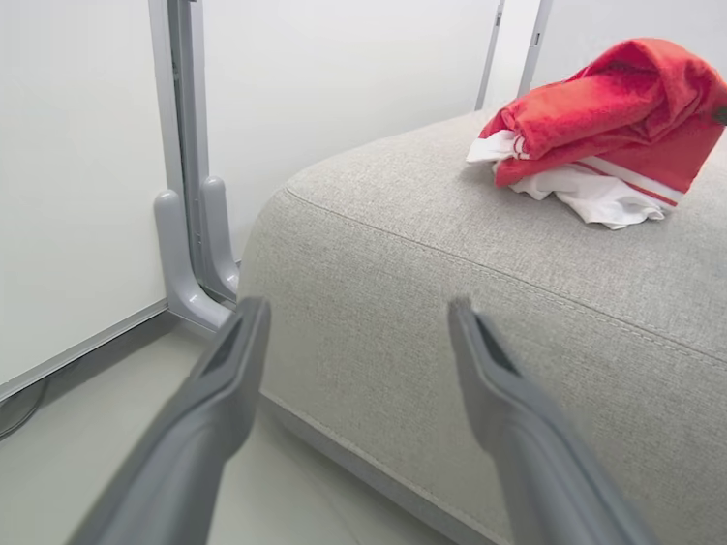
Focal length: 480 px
> How far does point <649, 402> lie from the point of view of this shot (m)?
0.279
> What's the distance from my viewpoint to point <199, 193> (m)?
0.696
> Does point <441, 13> fall at a range of less than 2 m from the camera? Yes or no?
Yes.
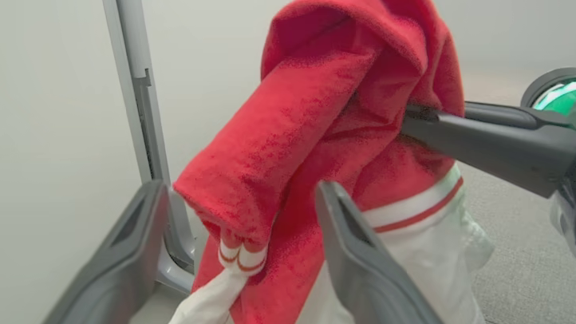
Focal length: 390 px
> How far does point <12, 269> lie from the point of view of this shot (m)?
0.571
> What's the distance from my viewpoint to point <268, 290> (m)?
0.166
> Does point <165, 77> fall at a range of less than 0.53 m from the camera? Yes or no?
No.
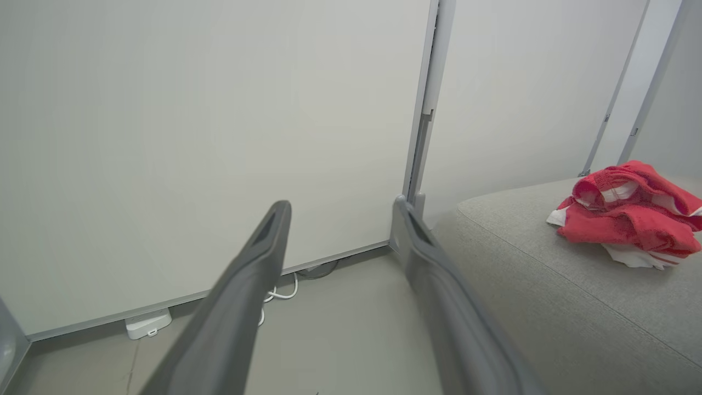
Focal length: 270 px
> How far does point <514, 97> lie from the point of view of this shot (m)?
0.888
> What's the distance from my viewpoint to point <546, 250> (m)?
0.428
> Does point <95, 364> fall at a range of less than 1 m from the camera? Yes or no?
Yes.
